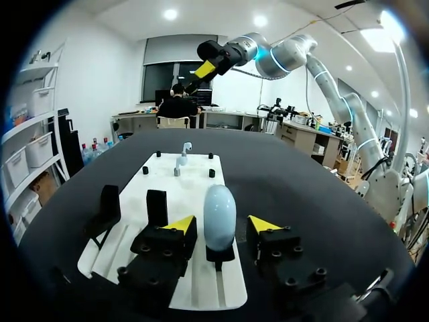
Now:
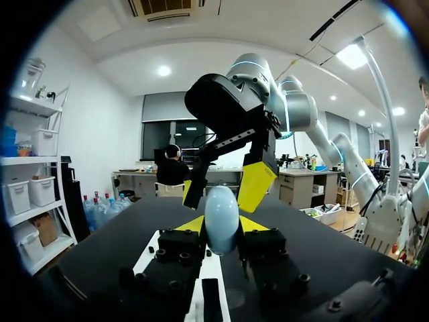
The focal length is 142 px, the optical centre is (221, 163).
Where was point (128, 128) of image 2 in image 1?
[128, 72]
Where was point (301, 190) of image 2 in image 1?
[302, 144]
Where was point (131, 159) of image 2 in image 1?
[131, 102]
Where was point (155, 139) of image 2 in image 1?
[157, 81]
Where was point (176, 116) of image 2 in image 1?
[180, 57]
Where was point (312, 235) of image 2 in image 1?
[319, 177]
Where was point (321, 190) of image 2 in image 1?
[321, 151]
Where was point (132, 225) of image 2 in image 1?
[128, 152]
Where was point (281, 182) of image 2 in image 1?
[283, 132]
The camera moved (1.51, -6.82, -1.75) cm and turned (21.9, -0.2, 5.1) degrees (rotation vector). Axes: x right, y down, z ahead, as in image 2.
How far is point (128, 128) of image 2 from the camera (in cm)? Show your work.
Same point in image 1: (128, 72)
Lens distortion: too large to triangulate
Estimated depth ≈ 264.6 cm
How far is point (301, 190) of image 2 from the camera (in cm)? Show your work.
Same point in image 1: (302, 144)
Lens distortion: too large to triangulate
Estimated depth ≈ 165.0 cm
